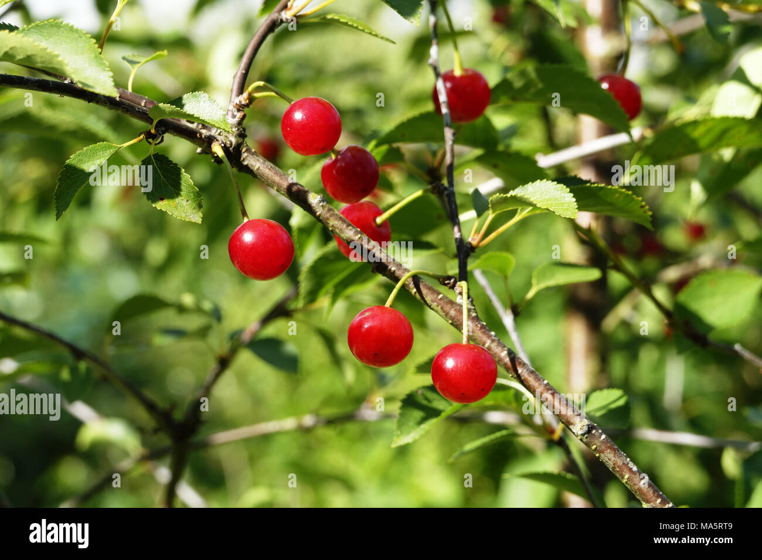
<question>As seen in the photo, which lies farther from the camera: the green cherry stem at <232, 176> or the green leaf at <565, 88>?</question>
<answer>the green leaf</answer>
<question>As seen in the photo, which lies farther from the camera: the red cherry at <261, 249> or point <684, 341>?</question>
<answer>point <684, 341></answer>
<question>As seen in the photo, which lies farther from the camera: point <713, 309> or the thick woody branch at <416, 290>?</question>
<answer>point <713, 309></answer>
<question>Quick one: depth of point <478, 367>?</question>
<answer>21.4 centimetres</answer>
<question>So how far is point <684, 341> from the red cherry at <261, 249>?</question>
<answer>19.2 centimetres</answer>
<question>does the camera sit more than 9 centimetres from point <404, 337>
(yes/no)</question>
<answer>yes</answer>
